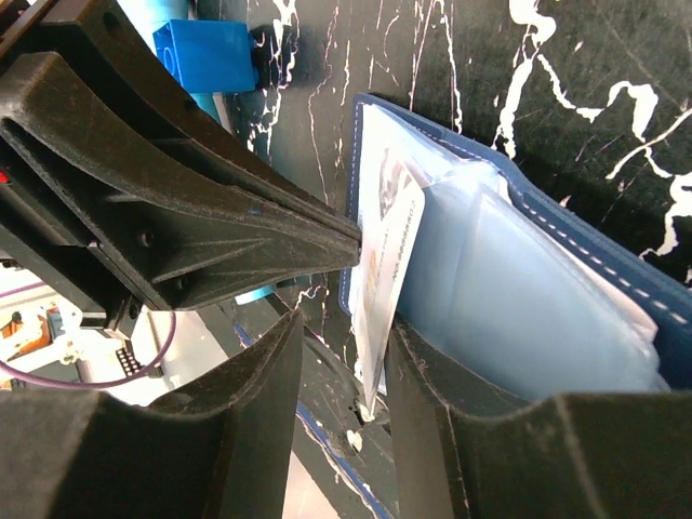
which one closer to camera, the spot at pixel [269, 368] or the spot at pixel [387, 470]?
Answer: the spot at pixel [269, 368]
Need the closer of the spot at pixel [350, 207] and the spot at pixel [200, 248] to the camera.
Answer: the spot at pixel [200, 248]
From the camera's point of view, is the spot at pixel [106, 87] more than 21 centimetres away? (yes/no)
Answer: no
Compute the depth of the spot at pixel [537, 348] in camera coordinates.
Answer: 10.0 centimetres
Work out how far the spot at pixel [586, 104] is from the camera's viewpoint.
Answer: 10.3 centimetres
